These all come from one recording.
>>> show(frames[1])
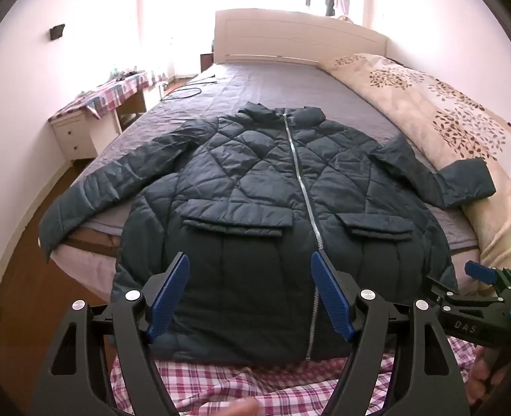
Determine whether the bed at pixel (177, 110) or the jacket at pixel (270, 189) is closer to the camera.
jacket
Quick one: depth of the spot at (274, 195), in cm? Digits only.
30.7
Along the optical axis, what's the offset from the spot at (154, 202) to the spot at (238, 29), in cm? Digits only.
112.6
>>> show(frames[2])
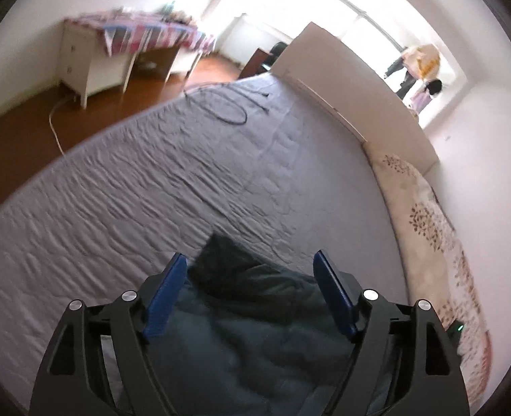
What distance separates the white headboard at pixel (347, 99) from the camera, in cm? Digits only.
142.3
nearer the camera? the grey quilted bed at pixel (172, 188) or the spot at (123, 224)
spot at (123, 224)
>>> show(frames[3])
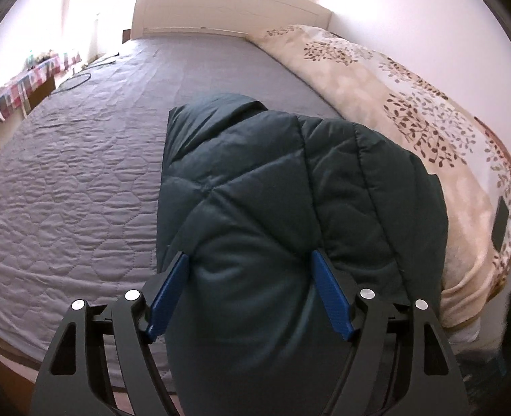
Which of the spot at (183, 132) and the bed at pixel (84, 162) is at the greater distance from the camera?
bed at pixel (84, 162)
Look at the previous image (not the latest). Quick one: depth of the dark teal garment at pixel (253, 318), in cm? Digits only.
24.2
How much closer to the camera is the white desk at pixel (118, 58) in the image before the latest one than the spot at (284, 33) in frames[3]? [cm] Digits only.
25.6
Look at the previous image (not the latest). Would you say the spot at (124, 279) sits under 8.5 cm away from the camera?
No.
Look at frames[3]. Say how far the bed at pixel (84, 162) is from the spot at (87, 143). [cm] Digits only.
5.9
